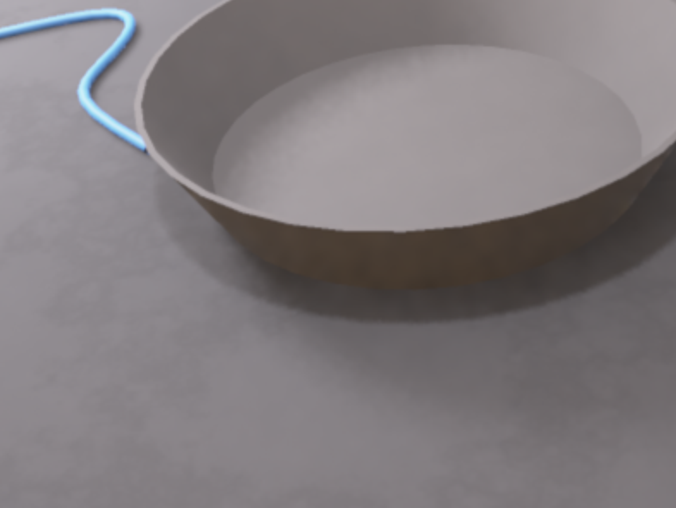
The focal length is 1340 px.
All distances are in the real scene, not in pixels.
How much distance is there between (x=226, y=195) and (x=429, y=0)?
16.1 cm

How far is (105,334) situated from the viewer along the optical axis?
0.510 metres

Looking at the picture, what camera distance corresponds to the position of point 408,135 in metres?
0.595

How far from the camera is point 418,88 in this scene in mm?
628

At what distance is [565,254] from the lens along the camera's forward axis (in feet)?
1.707

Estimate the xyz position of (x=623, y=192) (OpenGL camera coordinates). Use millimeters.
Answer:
(105, 23, -498)

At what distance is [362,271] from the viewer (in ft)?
1.648

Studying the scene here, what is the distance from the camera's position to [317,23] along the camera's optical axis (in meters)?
0.654

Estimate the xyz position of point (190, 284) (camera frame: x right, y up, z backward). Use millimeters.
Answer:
(-59, -12, -530)

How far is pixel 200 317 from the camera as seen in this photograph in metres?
0.513

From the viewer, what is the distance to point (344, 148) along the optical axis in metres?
0.592

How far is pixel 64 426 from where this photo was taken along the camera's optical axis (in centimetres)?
47.1

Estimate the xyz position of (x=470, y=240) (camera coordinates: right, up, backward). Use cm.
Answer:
(4.7, 0.5, -47.7)
